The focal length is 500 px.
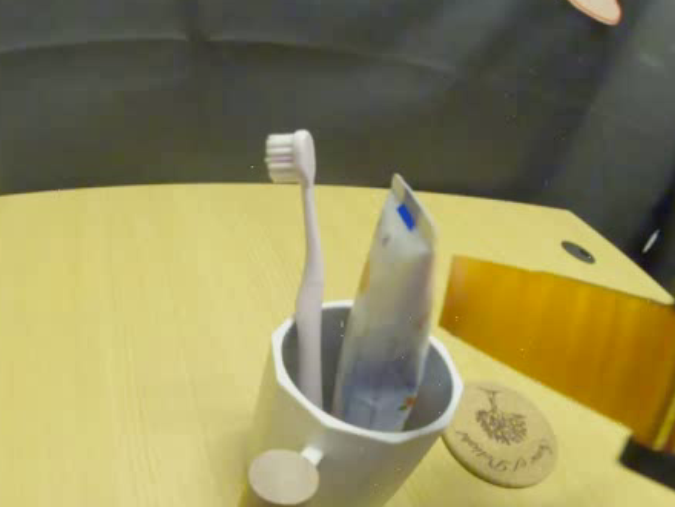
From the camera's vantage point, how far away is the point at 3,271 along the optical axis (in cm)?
34.7

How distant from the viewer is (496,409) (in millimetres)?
346

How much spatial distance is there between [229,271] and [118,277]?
99mm

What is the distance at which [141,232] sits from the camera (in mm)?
453

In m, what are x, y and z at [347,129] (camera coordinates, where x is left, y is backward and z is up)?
(-0.019, -0.653, 0.194)

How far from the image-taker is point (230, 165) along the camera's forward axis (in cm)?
61.5

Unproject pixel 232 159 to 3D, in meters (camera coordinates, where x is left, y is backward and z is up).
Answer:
(0.130, -0.612, 0.142)

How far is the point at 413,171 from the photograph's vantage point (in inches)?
28.20

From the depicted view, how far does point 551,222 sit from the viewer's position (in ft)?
2.550

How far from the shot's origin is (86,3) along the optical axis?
1.492 ft

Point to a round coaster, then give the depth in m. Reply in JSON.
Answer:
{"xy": [500, 438], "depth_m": 0.319}

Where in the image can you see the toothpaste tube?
(390, 311)

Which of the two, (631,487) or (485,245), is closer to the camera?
(631,487)

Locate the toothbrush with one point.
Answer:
(307, 249)

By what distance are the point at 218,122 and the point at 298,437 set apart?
1.658 feet

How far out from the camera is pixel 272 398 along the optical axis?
19.0 cm

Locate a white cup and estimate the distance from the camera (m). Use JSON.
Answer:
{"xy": [358, 453], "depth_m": 0.173}

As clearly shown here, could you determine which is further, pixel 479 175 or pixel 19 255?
pixel 479 175

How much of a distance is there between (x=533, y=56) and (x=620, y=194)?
41.0cm

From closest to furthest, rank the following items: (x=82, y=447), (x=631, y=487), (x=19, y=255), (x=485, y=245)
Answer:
(x=82, y=447), (x=631, y=487), (x=19, y=255), (x=485, y=245)

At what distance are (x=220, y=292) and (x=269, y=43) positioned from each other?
0.383m
